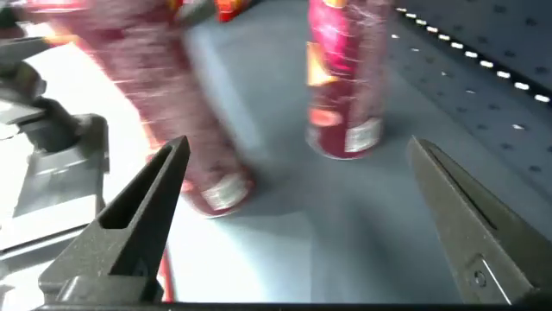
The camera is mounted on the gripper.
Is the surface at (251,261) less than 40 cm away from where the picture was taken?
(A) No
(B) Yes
(B)
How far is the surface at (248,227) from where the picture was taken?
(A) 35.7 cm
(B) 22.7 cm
(B)
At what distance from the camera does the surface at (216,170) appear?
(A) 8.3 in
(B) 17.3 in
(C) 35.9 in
(A)
